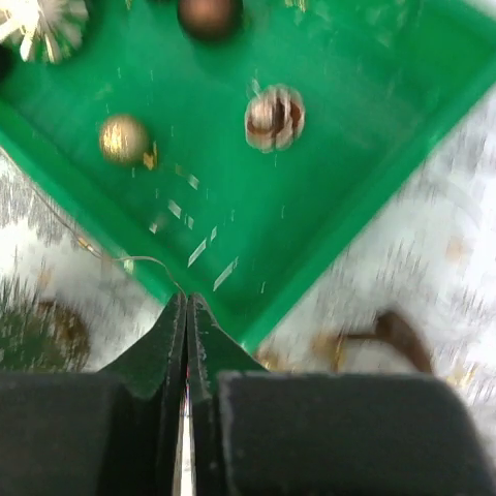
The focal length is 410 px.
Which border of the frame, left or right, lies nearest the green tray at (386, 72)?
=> right
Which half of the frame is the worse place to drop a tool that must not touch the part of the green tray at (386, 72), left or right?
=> right
